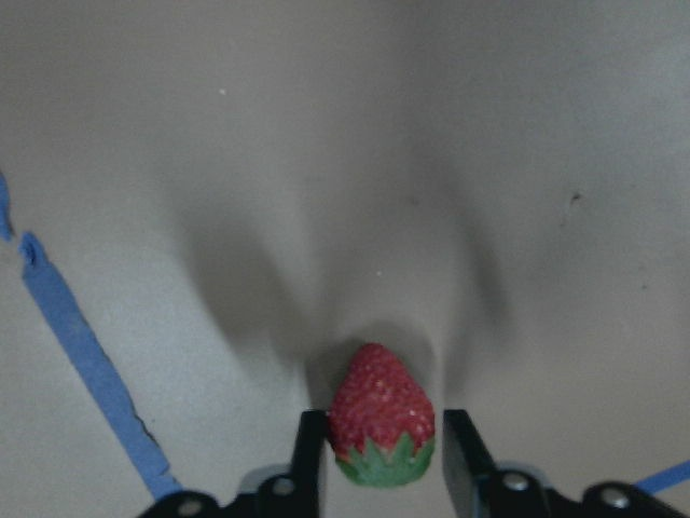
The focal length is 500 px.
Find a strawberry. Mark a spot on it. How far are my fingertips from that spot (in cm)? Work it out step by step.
Where the fingertips would meet: at (384, 441), depth: about 16.0 cm
Strawberry: at (382, 412), depth: about 13.6 cm
Ahead = object depth - fingertip depth = 13.6 - 16.0 = -2.4 cm
Right of the fingertips: about -0.3 cm
Down from the fingertips: about -1.7 cm
Total distance = sqrt(ahead^2 + right^2 + down^2) = sqrt((-2.4)^2 + (-0.3)^2 + (-1.7)^2) = 3.0 cm
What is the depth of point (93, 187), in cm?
12.8
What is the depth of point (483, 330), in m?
0.164
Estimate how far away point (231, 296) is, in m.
0.144
